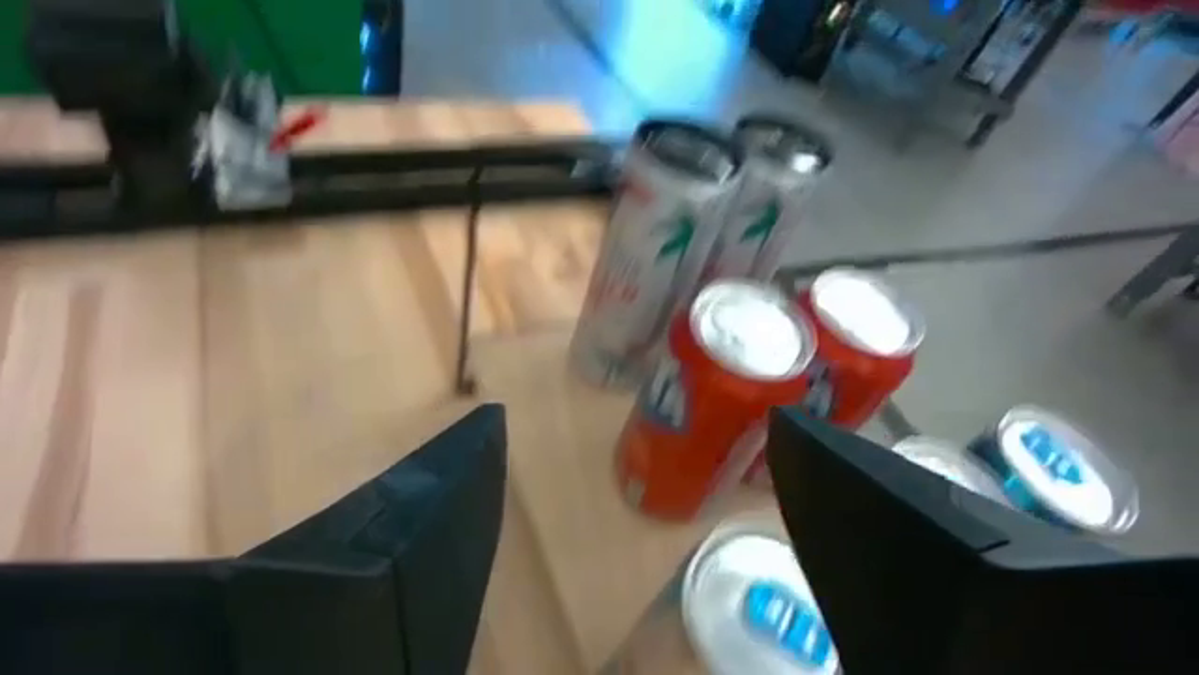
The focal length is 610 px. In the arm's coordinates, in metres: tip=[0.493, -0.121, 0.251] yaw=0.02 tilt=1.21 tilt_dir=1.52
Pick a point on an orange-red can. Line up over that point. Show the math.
Orange-red can: pixel (712, 405)
Going straight down, the gripper lands: below the image
Gap right in the image ≈ 0.057 m
Gap up in the image ≈ 0.098 m
Image right, in the arm's axes = (cos(yaw), sin(yaw)) = (cos(0.02), sin(0.02)) = (1.000, 0.020)
Image up, in the arm's axes = (-sin(yaw), cos(yaw)) = (-0.020, 1.000)
Move = gap right × image right + gap up × image up = 0.057 × (1.000, 0.020) + 0.098 × (-0.020, 1.000) = (0.055, 0.099) m
Goal = tip + move = (0.493, -0.121) + (0.055, 0.099) = (0.548, -0.022) m
Distance to move = √(0.055² + 0.099²) = 0.113 m
Lined up to begin with (within 0.02 m)? 0.113 ≥ 0.02, so no
